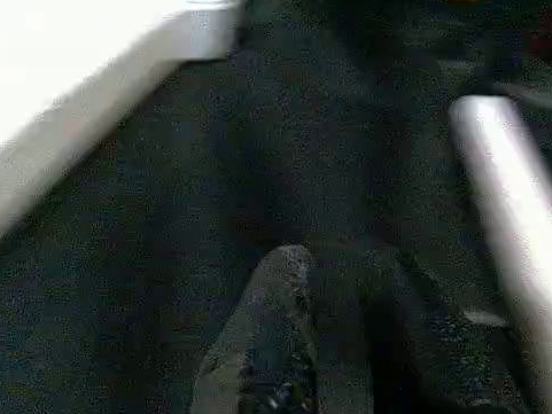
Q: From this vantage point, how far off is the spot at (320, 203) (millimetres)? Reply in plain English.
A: Its depth is about 260 mm.
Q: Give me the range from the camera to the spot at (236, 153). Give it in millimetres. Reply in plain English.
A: It's about 278 mm away.
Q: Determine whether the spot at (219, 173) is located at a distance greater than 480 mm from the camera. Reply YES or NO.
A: NO.
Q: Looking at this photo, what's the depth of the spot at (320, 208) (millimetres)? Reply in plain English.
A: I'd say 257 mm.
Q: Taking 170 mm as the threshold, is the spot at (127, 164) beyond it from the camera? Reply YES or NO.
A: YES.
